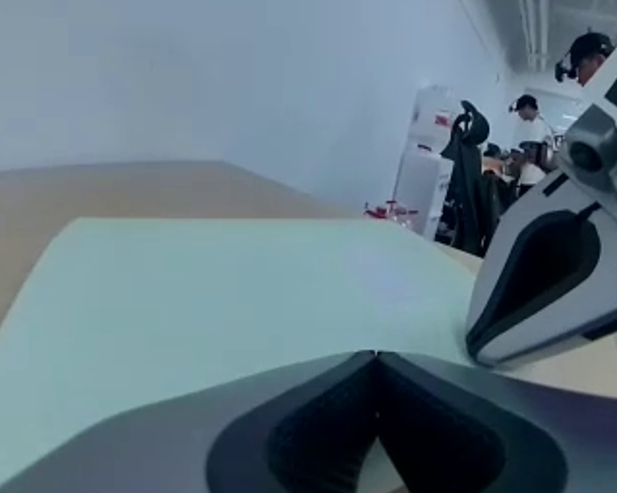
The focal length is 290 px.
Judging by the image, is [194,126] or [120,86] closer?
[120,86]

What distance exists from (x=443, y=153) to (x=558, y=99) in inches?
161.55

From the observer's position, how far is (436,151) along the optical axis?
1815mm

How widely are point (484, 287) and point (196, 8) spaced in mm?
976

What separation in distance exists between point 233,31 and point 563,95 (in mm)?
5625

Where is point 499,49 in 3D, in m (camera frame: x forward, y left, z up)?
(2.890, -2.526, 2.719)

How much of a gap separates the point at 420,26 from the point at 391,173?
3.335ft

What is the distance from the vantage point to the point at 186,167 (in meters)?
0.788

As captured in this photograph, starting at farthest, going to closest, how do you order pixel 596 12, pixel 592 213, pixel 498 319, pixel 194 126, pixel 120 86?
pixel 596 12 > pixel 194 126 > pixel 120 86 > pixel 498 319 > pixel 592 213

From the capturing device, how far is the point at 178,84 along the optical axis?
76.0 cm

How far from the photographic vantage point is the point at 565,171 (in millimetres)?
113

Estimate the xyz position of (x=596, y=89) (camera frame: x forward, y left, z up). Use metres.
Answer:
(0.080, -0.128, 0.070)

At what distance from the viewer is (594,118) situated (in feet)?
0.266

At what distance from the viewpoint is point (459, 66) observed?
210.9 cm

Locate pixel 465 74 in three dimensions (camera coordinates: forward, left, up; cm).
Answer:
(228.1, -148.2, 169.6)

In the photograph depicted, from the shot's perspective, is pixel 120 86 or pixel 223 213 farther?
pixel 120 86

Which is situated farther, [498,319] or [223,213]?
[223,213]

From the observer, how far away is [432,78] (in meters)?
1.823

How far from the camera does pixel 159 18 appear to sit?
0.631 m

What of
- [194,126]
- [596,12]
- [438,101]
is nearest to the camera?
[194,126]

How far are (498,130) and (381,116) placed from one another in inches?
157.82

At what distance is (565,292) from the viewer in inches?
3.89

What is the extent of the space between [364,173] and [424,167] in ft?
1.691
